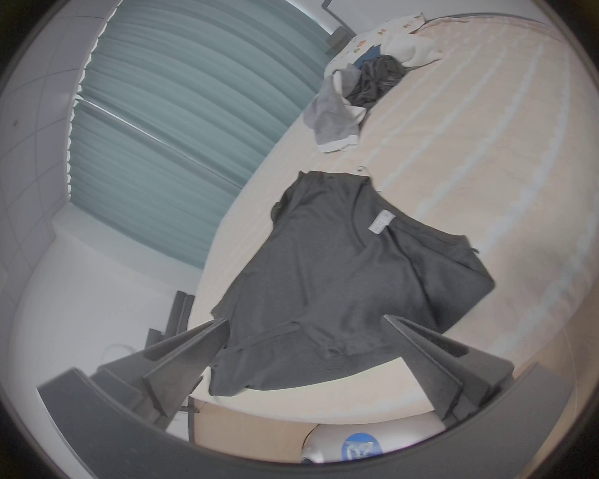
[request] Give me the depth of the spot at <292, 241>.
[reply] 34 centimeters
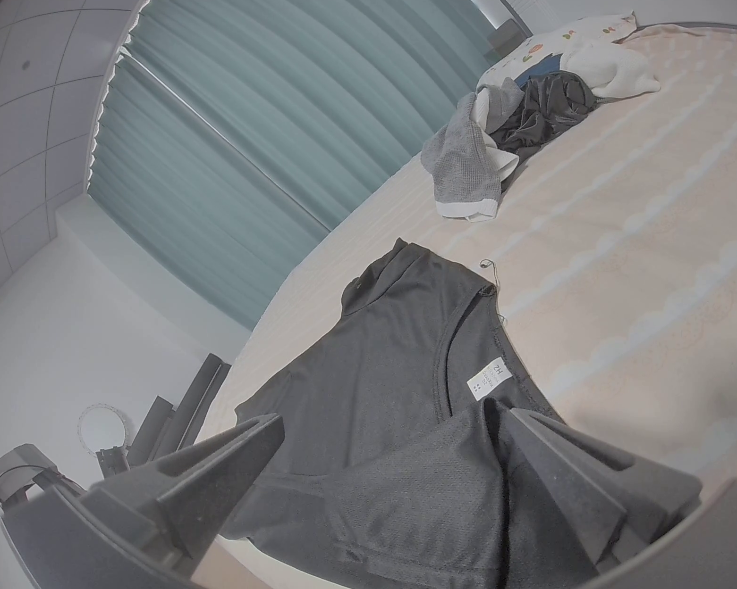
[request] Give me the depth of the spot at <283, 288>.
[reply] 144 centimeters
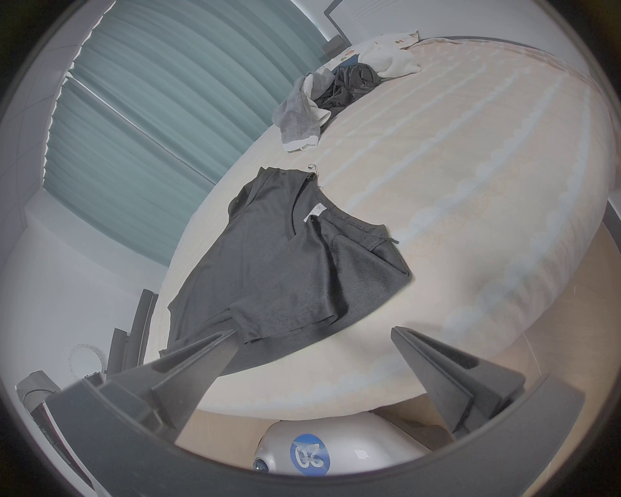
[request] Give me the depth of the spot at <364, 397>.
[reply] 9 centimeters
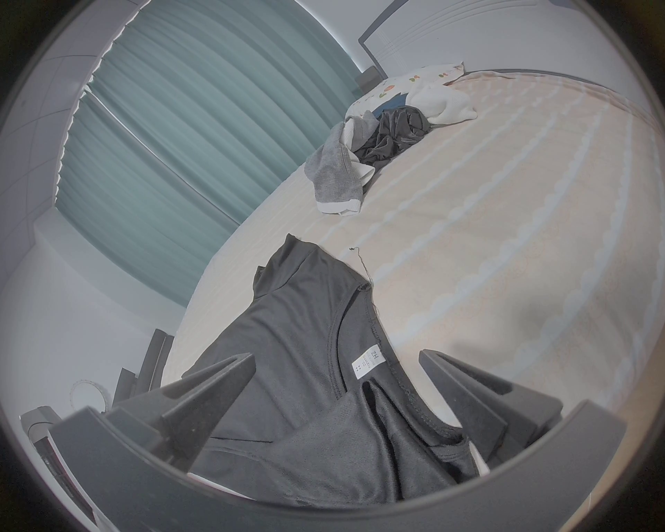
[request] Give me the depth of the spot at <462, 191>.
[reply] 19 centimeters
